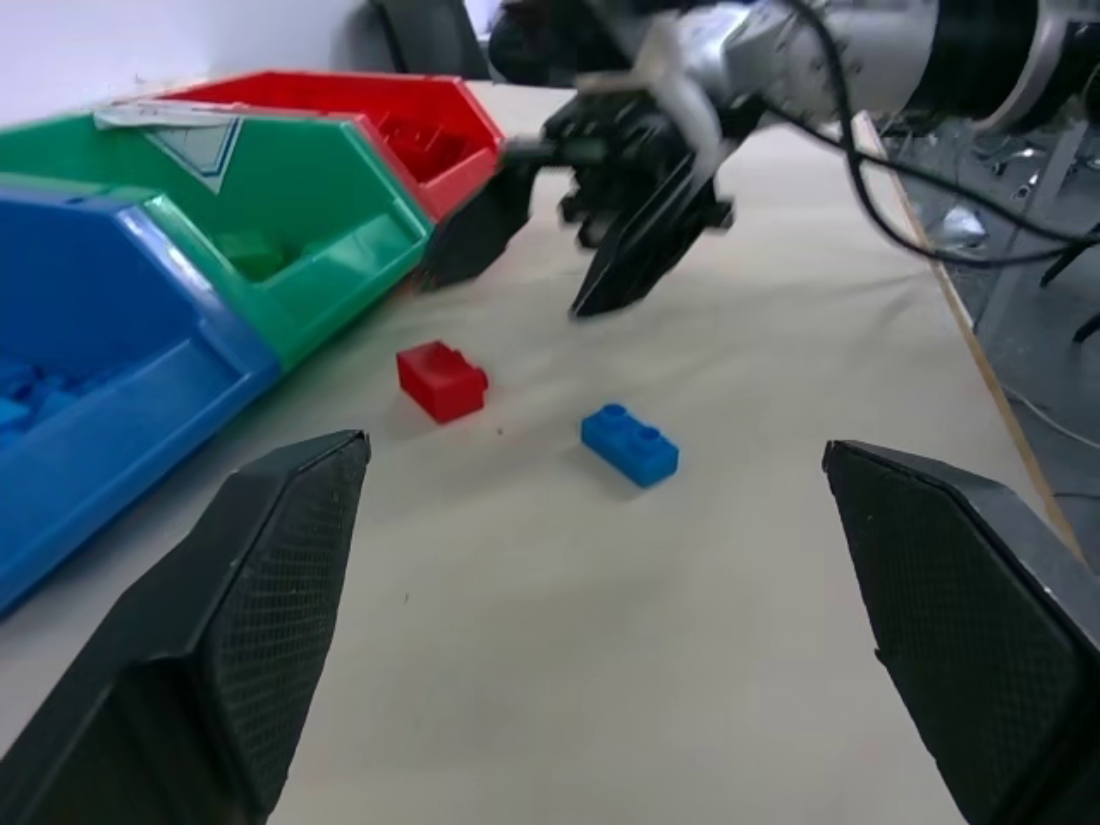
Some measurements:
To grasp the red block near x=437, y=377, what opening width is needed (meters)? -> 0.023
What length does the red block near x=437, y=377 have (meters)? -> 0.034
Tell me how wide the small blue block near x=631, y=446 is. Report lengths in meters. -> 0.017
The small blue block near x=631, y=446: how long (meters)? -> 0.032
